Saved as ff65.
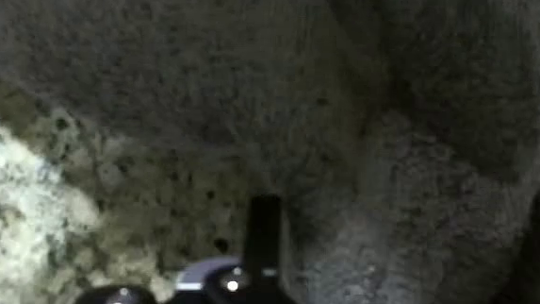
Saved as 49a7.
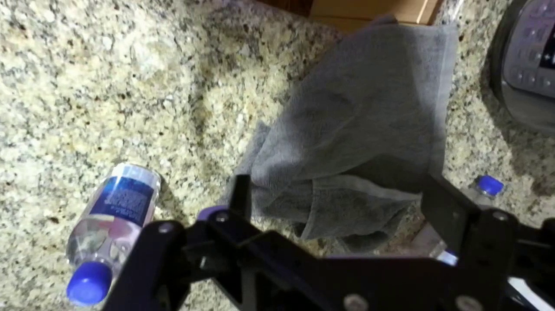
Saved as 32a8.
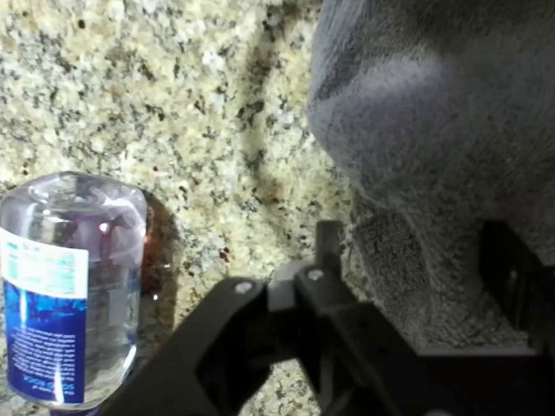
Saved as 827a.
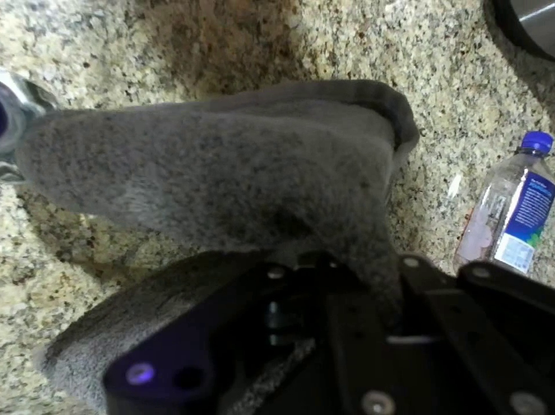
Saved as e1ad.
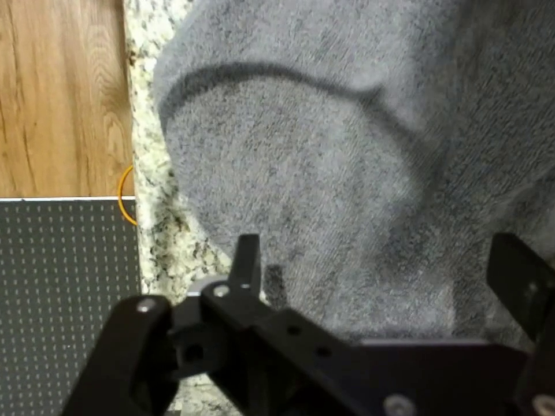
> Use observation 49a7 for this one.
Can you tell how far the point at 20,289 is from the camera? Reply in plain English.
44 cm.
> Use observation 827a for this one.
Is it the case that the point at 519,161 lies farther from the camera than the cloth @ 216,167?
Yes.
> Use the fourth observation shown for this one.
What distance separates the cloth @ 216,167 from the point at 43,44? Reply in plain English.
Approximately 32 cm.
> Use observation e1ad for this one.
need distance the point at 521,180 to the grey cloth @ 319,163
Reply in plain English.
Straight line: 10 cm.
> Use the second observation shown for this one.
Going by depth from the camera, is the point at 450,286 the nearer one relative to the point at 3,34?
Yes.
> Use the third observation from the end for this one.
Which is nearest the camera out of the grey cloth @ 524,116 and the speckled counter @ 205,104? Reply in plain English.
Going with the grey cloth.
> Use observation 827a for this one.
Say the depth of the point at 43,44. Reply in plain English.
37 cm from the camera.
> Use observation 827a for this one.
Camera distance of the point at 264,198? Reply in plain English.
I'd estimate 13 cm.
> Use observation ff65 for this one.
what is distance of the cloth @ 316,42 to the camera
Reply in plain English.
Looks like 20 cm.
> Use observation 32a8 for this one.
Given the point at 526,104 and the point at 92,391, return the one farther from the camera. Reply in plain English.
Probably the point at 92,391.
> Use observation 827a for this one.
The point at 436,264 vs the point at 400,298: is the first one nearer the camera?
No.
